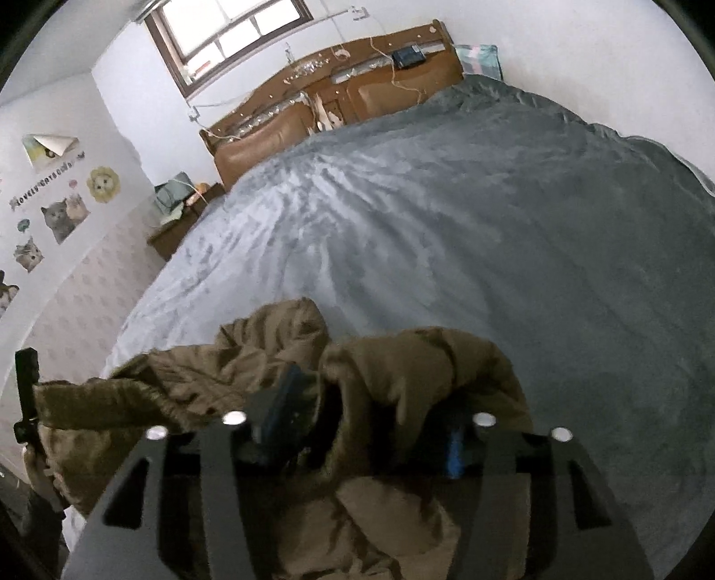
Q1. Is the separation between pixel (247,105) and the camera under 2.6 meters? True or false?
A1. True

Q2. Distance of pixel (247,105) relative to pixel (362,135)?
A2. About 0.979 meters

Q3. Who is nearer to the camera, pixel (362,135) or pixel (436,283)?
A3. Pixel (436,283)

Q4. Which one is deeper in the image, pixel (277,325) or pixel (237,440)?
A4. Pixel (277,325)

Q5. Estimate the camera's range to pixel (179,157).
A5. About 1.624 meters

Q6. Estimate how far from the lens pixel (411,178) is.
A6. About 0.615 meters

